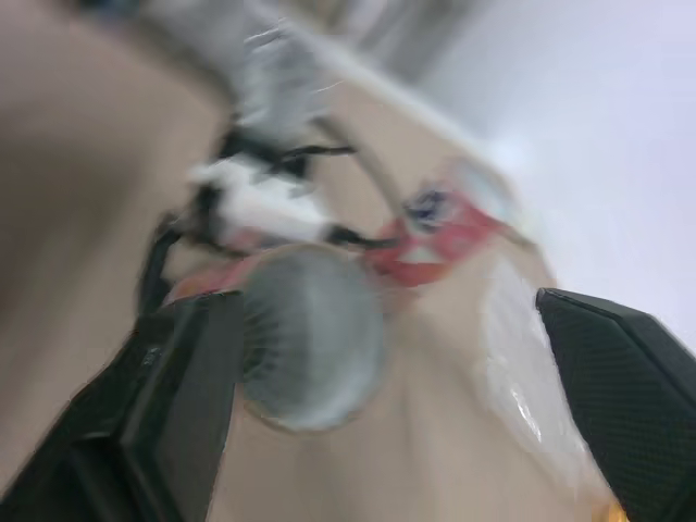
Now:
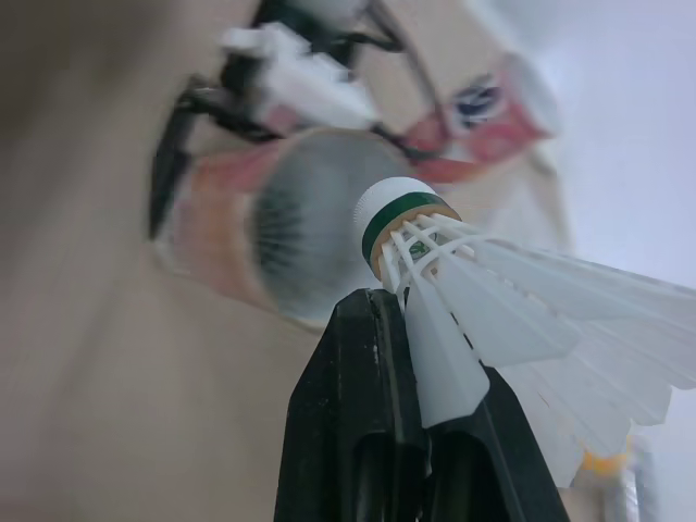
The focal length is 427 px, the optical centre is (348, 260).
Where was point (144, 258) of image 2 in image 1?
hidden
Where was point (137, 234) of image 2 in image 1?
hidden
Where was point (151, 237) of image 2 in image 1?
hidden
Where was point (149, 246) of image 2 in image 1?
hidden
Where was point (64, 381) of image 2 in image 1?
out of view
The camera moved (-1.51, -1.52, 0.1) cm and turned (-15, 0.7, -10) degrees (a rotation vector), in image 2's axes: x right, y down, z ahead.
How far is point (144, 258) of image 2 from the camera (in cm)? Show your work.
Match in image 1: hidden, so can't triangulate
Depth ≈ 23.6 cm
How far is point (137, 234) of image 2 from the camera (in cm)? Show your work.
Match in image 1: hidden, so can't triangulate
Depth ≈ 23.7 cm
